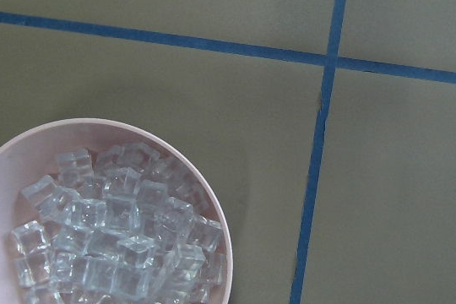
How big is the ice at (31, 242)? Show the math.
Physical span ≈ 2.5 cm
Edges: (25, 224), (35, 252)
Span in pixels = √((35 - 25)² + (252 - 224)²) = 30 px
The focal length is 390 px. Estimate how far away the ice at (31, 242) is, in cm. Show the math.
Depth = focal length × physical span / span in pixels = 390 × 2.5 / 30 = 32.5 cm
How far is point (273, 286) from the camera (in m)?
0.362
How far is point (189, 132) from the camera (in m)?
0.362
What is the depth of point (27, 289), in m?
0.320
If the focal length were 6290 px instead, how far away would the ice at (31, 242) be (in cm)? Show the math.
Depth = focal length × physical span / span in pixels = 6290 × 2.5 / 30 = 524.2 cm
